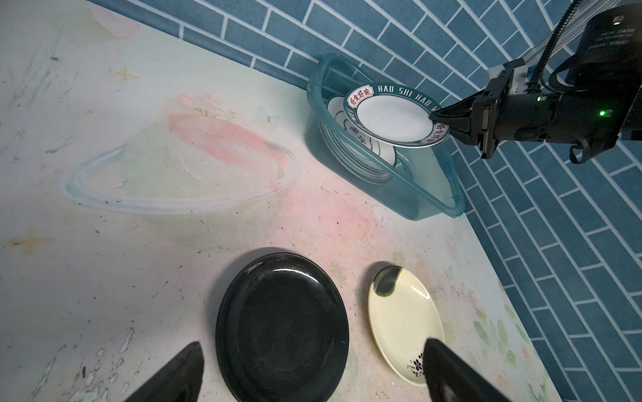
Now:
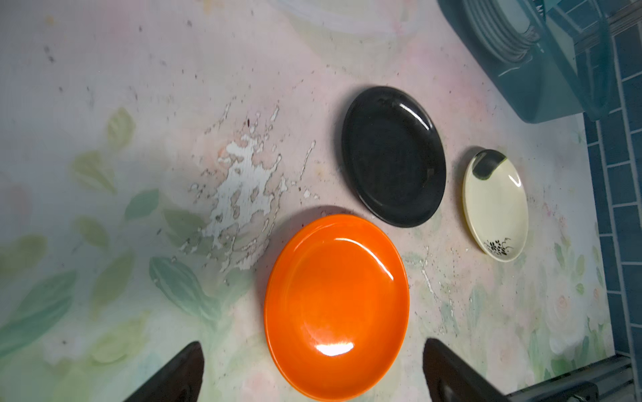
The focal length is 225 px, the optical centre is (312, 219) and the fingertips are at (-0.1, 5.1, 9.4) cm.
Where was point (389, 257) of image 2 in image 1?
out of view
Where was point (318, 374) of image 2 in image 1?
out of view
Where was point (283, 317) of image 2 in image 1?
out of view
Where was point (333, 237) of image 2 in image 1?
out of view
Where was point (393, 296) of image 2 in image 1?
out of view
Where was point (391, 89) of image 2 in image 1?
[274, 254]
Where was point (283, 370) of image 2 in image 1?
out of view
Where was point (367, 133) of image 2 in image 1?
[251, 313]
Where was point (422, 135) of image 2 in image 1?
[316, 293]
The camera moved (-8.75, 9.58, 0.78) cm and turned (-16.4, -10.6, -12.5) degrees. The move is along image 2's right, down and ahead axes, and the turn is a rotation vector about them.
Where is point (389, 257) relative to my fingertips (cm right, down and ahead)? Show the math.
Same point in image 1: out of view, so can't triangulate
Depth: about 23.4 cm
Right of the camera: about 8.0 cm
Down from the camera: about 3.7 cm
Offset = (right, down, depth) - fingertips = (8.0, 3.7, 23.4) - (-0.1, 5.1, 9.4) = (8.1, -1.4, 14.0) cm
Between the fingers? no
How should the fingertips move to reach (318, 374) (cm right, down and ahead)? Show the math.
Same point in image 1: out of view, so can't triangulate
Depth: about 19.6 cm
Right of the camera: about 0.5 cm
Down from the camera: about 12.5 cm
Offset = (right, down, depth) - fingertips = (0.5, 12.5, 19.6) - (-0.1, 5.1, 9.4) = (0.6, 7.4, 10.2) cm
Between the fingers? no
